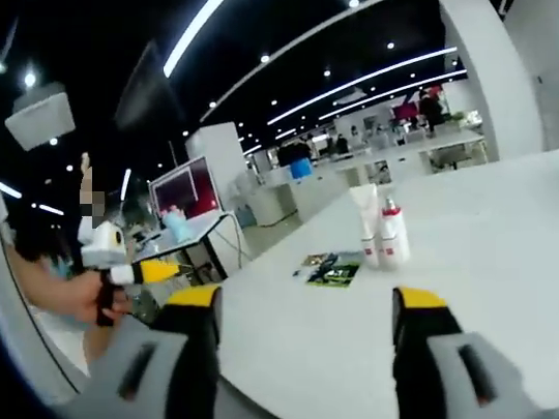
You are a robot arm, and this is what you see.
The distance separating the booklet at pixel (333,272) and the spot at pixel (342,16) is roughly 2.90 meters.
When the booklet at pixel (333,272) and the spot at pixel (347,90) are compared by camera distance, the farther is the spot at pixel (347,90).
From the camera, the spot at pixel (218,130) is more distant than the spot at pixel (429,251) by 4.38 meters.
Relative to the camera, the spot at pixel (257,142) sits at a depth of 5.44 meters.
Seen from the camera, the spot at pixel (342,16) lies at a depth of 1.79 meters.
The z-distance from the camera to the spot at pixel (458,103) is 3.58 meters.
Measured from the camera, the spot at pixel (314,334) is 0.33 meters away.
